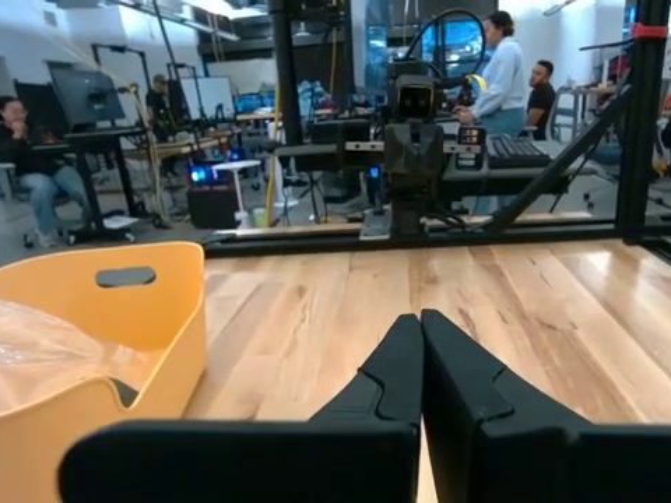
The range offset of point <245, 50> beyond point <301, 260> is 14.1 feet.
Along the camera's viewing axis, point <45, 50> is 17.3 feet out.
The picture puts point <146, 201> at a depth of 15.4 feet.
